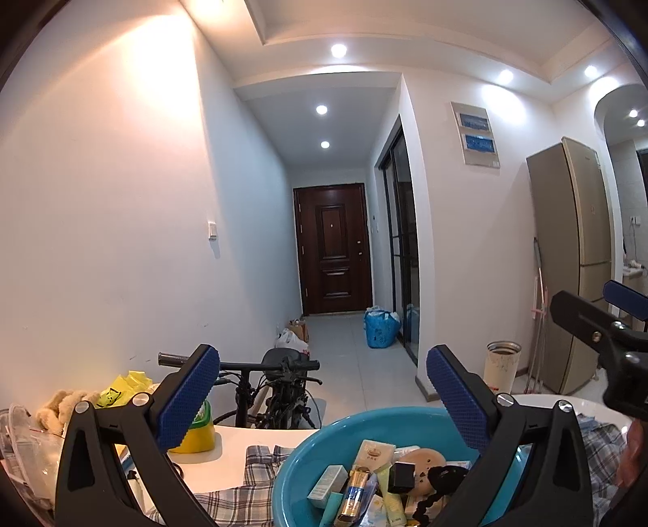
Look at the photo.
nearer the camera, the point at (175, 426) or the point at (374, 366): the point at (175, 426)
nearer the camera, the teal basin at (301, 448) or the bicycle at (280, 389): the teal basin
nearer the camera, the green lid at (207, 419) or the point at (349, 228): the green lid at (207, 419)
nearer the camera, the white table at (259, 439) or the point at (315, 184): the white table at (259, 439)
